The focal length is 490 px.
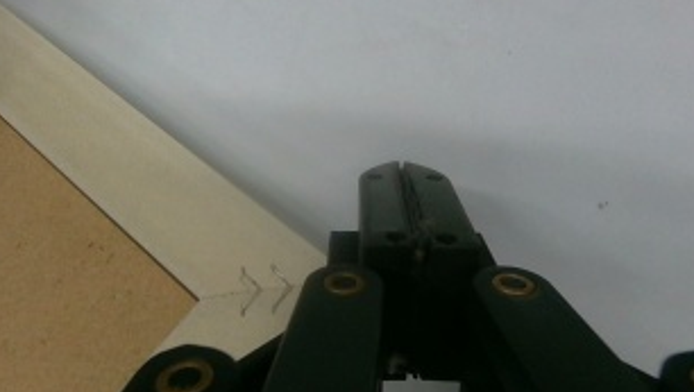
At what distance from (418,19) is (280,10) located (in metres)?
0.046

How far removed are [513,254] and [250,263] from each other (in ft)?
0.214

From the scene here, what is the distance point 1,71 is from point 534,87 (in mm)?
155

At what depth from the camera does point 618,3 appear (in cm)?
15.2

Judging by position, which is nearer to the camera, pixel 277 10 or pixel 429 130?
pixel 429 130

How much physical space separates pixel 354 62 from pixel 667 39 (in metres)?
0.094

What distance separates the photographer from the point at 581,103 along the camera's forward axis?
0.451 ft

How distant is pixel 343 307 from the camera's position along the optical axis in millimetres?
68

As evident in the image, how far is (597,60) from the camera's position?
0.470 ft

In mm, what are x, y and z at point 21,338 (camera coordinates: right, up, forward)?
(-71, -31, 108)

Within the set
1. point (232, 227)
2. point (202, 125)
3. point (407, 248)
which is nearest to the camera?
point (407, 248)

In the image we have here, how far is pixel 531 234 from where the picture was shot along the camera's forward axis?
0.122 meters

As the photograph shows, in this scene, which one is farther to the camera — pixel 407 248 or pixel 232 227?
pixel 232 227

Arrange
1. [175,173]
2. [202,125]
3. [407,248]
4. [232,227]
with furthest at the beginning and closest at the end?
[202,125], [175,173], [232,227], [407,248]

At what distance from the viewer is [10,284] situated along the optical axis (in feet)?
0.348

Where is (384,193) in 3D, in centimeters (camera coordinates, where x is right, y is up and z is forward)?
(0.7, 0.0, 9.4)

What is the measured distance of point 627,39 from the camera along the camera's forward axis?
146mm

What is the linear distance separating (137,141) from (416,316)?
87 mm

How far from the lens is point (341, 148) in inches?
5.39

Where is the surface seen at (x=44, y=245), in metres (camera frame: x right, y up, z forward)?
(-0.070, -0.012, 0.115)

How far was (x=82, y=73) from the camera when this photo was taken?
0.456 feet

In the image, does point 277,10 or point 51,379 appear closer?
point 51,379

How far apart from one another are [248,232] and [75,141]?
0.067 metres
